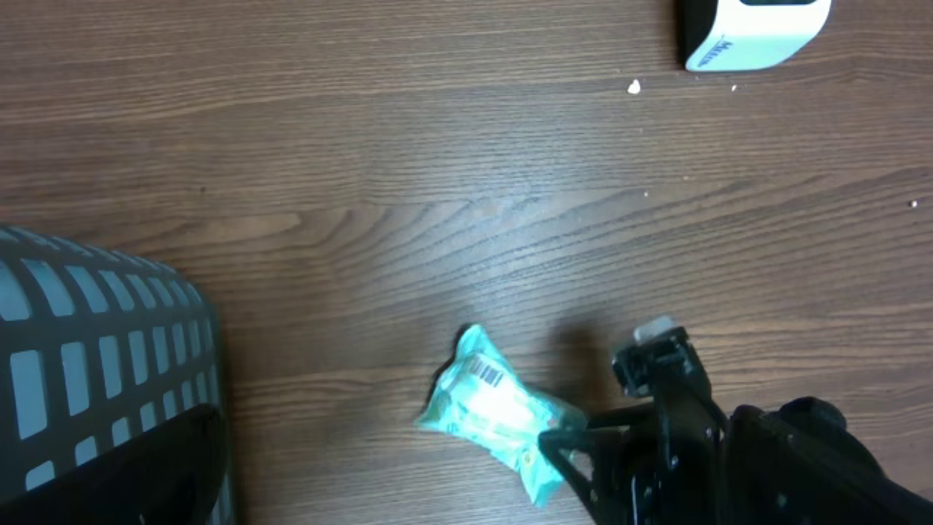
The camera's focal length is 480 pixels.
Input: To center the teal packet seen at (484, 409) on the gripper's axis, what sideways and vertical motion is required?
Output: right: 1.2 cm, then down: 17.7 cm
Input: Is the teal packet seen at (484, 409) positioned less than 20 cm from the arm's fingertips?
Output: no
